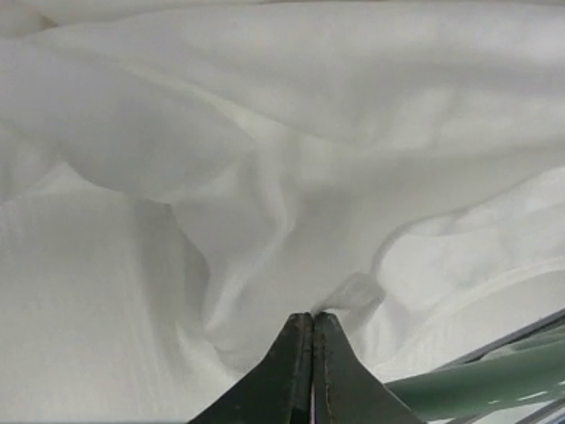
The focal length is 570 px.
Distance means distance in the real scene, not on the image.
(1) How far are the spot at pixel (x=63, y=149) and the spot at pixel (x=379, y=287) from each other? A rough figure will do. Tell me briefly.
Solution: That's roughly 0.13 m.
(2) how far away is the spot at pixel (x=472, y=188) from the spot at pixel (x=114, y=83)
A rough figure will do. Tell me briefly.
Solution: Looks like 0.13 m.
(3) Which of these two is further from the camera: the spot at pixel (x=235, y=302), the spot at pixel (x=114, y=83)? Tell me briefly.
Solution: Farther: the spot at pixel (x=235, y=302)
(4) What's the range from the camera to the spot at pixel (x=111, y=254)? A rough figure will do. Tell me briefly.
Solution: That's 0.17 m.
